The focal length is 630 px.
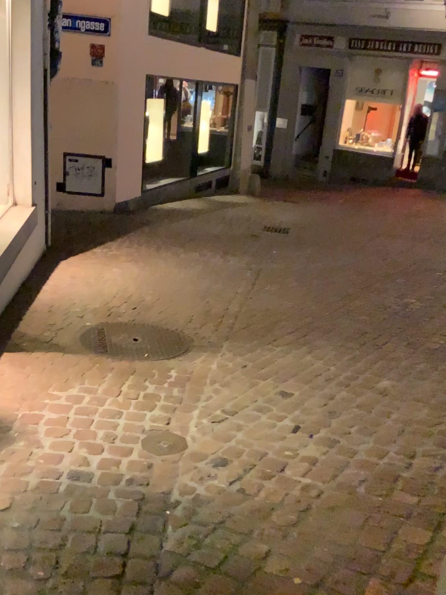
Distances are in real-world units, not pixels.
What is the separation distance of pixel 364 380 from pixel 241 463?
3.61 ft

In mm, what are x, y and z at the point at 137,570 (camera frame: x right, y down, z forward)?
(-252, 813, 1887)

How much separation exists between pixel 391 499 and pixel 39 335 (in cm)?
233

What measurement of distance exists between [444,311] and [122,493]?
3079 millimetres

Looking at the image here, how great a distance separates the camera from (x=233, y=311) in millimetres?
4556

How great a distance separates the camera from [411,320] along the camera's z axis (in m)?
4.38

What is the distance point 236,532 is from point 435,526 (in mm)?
664

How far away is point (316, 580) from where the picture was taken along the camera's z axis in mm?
1844

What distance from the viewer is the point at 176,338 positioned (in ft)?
12.9

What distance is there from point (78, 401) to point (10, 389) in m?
0.34

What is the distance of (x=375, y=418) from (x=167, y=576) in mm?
1363

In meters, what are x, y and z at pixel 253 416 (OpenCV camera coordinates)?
(0.14, 0.55, 2.93)

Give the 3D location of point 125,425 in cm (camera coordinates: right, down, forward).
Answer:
(-42, 56, 278)

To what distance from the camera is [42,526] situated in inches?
80.6

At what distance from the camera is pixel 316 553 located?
1.96 metres

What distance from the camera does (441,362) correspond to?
11.7ft

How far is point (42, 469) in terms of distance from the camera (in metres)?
2.37

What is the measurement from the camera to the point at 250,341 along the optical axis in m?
3.95
